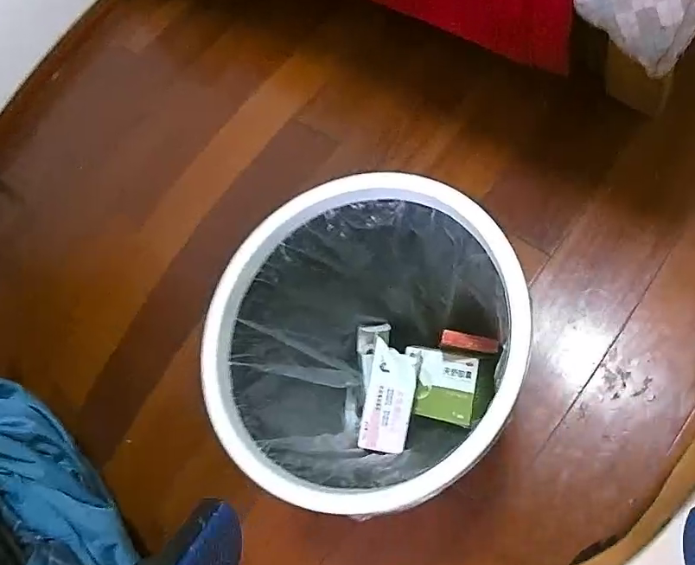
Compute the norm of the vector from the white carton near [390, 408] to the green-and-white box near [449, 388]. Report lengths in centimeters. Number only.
6.2
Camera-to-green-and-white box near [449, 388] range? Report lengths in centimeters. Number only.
51.7
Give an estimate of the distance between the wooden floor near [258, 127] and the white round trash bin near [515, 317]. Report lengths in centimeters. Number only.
68.1
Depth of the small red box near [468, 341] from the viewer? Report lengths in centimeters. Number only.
49.6
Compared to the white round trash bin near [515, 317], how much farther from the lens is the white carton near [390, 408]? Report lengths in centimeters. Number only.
18.5
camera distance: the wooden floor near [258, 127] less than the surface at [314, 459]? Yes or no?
no
